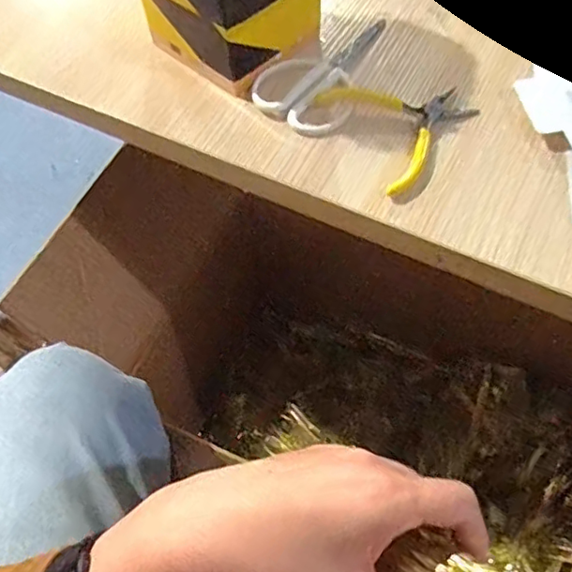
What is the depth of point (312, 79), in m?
0.45
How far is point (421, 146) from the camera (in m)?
0.42
